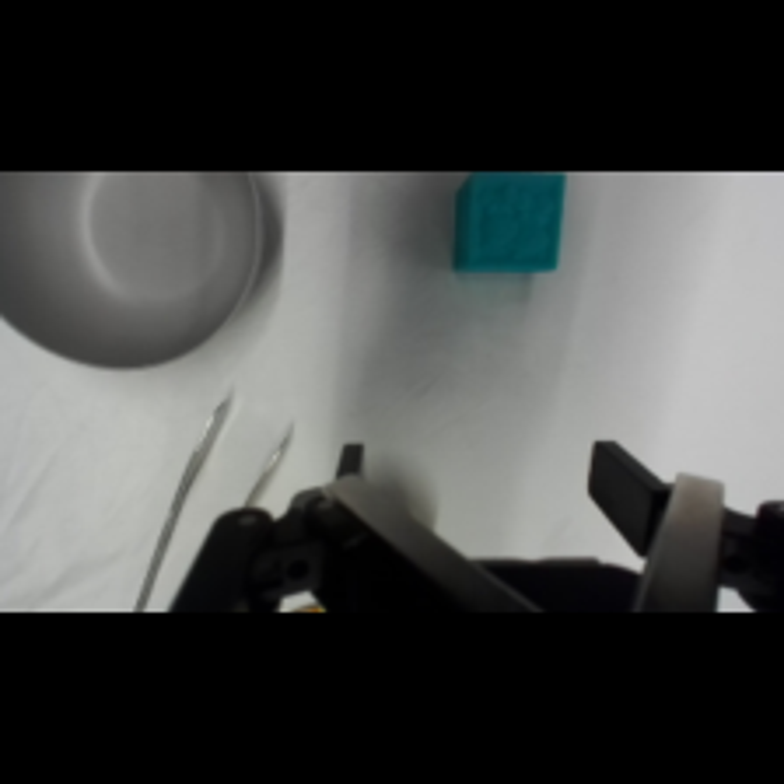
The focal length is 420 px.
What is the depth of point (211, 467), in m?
0.33
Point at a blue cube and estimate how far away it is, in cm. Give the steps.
Pixel: (509, 222)
Endpoints: (460, 222), (561, 222)
Size in pixels = 561 - 460 = 101 px
True size ≈ 5.9 cm
Depth = focal length × true size / size in pixels = 420 × 5.9 / 101 = 24.5 cm
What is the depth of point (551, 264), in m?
0.26
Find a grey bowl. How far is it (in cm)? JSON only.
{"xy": [99, 267], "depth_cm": 29.5}
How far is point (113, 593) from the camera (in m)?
0.36
